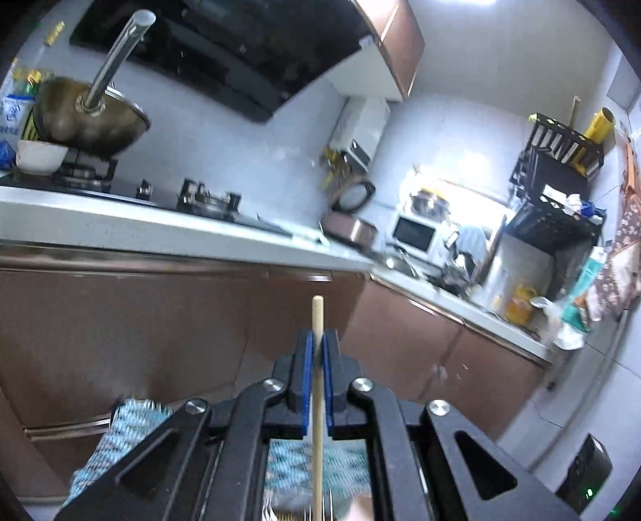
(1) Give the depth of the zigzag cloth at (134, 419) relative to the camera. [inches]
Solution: Somewhere near 10.8in.
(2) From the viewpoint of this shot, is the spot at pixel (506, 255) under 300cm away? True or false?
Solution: true
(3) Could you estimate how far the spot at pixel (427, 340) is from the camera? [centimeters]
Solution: About 89.3cm.
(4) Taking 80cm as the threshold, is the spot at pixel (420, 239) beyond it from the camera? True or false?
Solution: true
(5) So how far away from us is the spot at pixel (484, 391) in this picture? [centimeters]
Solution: 74.0cm or so.
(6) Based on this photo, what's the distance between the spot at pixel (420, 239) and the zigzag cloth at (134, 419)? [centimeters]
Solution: 153.9cm
